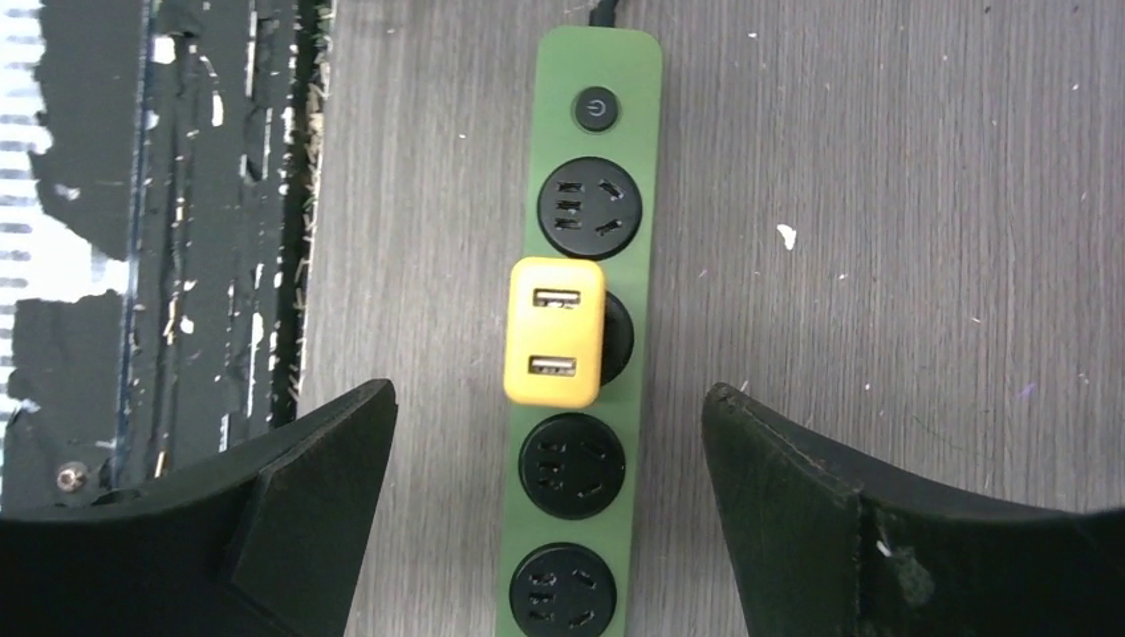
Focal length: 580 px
Give the position of the green power strip in the camera frame (x right, y down, z forward), in centimeters. [1.5, -7.1, 20.0]
Determine the vector, in centimeters, from the camera's origin to the yellow plug, with components along x right, y down, z forward. [0.0, -0.7, 15.4]
